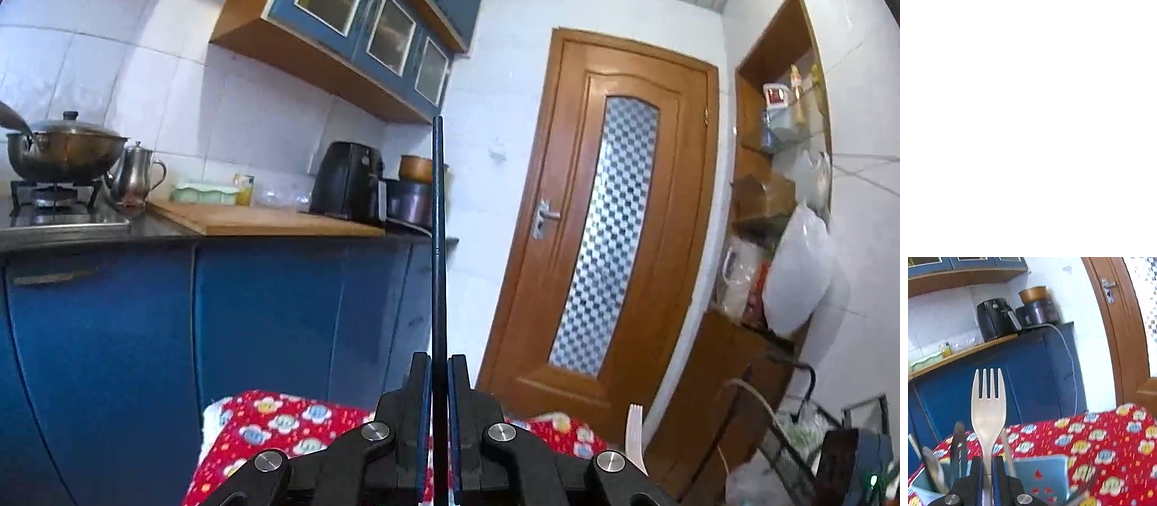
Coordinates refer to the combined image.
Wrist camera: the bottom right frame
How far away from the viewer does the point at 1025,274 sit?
155.2 cm

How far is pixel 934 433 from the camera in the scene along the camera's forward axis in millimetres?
715

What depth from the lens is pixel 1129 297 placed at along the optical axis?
1.142 meters

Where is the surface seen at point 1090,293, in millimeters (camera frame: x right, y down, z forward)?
(460, -656, 1313)

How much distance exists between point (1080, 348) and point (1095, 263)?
70.6 cm

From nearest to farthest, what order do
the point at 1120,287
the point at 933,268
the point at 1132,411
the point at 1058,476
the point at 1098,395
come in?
the point at 1058,476 < the point at 1132,411 < the point at 933,268 < the point at 1120,287 < the point at 1098,395

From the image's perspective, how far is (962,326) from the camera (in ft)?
4.481

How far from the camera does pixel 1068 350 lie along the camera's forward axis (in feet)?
4.797

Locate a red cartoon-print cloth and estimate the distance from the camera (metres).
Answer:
(1127,478), 0.252 metres

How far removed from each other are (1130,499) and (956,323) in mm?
1440

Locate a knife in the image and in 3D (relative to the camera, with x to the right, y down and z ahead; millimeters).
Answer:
(959, 446), at (-79, 70, 193)

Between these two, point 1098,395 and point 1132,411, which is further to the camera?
point 1098,395

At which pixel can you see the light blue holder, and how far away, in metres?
[1048, 475], 0.207 metres

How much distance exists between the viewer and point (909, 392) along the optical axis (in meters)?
0.645

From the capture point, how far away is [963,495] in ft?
0.240

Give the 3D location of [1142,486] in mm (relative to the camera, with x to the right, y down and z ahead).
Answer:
(174, 140, 227)

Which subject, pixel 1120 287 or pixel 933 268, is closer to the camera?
pixel 933 268

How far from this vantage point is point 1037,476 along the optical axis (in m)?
0.211

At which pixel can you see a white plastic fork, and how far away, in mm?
(987, 408), 137 mm

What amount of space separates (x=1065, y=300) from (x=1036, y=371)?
689 millimetres

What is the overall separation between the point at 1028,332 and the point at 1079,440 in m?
0.879
